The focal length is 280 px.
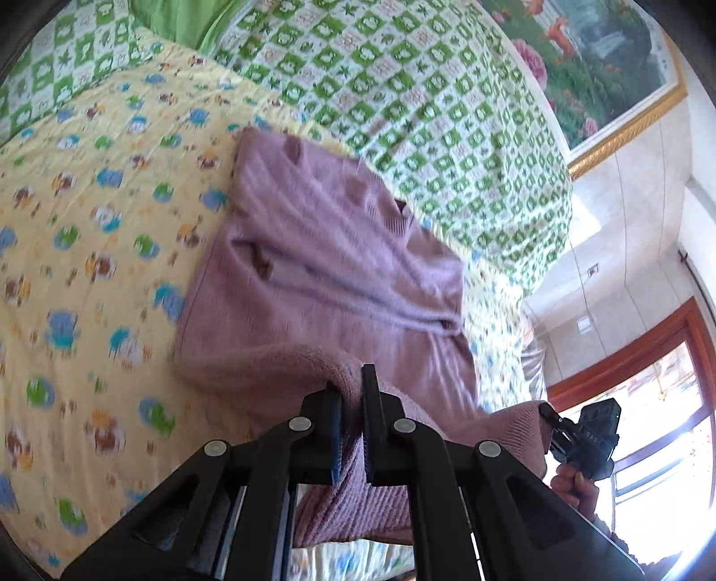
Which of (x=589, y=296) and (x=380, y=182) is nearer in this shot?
(x=380, y=182)

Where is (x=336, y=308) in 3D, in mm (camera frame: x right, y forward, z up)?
(-20, 332, -9)

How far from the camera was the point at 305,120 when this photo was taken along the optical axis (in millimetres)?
418

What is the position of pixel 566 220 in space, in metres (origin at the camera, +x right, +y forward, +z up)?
(0.734, 0.708, 0.278)

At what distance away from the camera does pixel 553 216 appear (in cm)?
68.3

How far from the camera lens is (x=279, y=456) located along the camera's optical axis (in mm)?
64

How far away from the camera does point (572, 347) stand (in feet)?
5.358

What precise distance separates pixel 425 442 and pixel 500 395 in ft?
1.987

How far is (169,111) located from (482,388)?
71.6cm

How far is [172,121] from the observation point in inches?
9.77

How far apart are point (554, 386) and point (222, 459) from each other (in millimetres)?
2352

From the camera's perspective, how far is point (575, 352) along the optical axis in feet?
5.243

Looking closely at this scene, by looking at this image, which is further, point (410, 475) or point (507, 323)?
point (507, 323)

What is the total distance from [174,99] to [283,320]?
0.354 metres

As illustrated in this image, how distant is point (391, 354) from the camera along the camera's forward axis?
37.6 cm

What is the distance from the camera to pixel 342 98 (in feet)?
1.343

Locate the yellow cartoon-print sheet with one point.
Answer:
(90,268)

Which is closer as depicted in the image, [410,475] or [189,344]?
[410,475]

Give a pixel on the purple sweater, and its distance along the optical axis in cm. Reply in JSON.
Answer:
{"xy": [340, 268], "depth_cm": 34.3}
